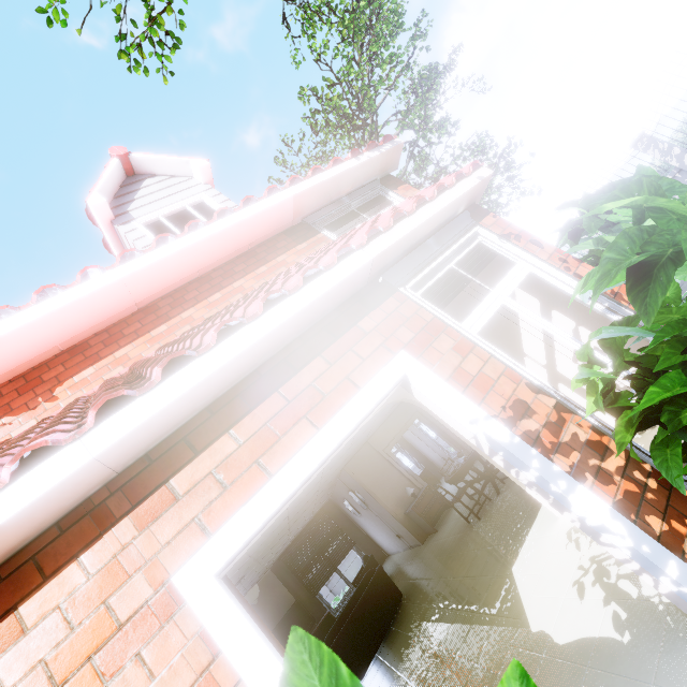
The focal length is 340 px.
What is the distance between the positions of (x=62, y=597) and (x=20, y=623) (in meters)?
0.15

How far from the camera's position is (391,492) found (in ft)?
31.3

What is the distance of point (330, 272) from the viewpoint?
2.37m

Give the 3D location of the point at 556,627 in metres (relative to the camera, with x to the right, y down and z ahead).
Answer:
(1.77, 2.36, 2.86)

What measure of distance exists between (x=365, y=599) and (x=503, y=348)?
5.51 meters

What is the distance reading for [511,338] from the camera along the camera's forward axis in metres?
4.20

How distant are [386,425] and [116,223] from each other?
841 cm

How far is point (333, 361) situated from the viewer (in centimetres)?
229

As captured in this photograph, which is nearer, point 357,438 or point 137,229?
point 137,229

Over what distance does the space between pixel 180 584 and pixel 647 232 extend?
7.77ft

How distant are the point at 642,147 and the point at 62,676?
14739 mm

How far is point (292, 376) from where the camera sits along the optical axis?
7.19ft

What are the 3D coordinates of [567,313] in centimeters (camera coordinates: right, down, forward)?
(232, -31, 356)

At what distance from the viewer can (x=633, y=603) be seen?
7.83ft

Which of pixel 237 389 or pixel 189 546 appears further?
pixel 237 389

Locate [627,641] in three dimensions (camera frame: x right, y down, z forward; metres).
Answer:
(1.85, 1.94, 2.24)

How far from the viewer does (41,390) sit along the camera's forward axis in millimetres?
4070

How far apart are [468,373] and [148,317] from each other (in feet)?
14.5

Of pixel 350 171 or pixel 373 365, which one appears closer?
pixel 373 365

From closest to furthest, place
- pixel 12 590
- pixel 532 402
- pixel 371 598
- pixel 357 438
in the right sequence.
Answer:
1. pixel 12 590
2. pixel 532 402
3. pixel 371 598
4. pixel 357 438

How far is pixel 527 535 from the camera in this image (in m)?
4.39

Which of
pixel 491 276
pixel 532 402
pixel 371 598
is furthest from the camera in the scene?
pixel 371 598

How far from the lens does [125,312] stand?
4.76m
